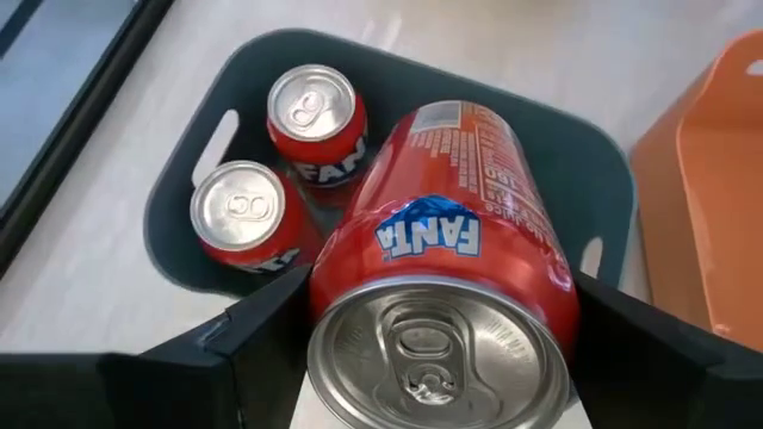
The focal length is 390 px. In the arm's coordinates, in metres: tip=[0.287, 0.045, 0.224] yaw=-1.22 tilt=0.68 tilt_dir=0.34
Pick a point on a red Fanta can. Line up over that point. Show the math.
Red Fanta can: at (453, 227)
Where the gripper would land: (420, 285)
Offset right in the picture ≈ 0.004 m
Offset up in the picture ≈ 0.006 m
Picture right, in the arm's axes = (cos(yaw), sin(yaw)) = (cos(-1.22), sin(-1.22)) = (0.344, -0.939)
Picture up, in the arm's axes = (-sin(yaw), cos(yaw)) = (0.939, 0.344)
Move = offset right × picture right + offset up × picture up = 0.004 × (0.344, -0.939) + 0.006 × (0.939, 0.344) = (0.007, -0.002) m
Target = tip + move = (0.287, 0.045) + (0.007, -0.002) = (0.294, 0.043) m
Length of the move = √(0.007² + (-0.002)²) = 0.007 m
Lined up before the move (within 0.02 m)? 0.007 < 0.02, so yes
